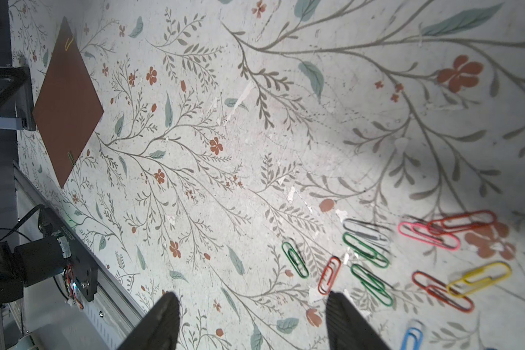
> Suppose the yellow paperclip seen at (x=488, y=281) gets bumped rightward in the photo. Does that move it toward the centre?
No.
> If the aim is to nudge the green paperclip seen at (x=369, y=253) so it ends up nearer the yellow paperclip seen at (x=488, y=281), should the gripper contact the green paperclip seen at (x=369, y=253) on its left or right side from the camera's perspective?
Left.
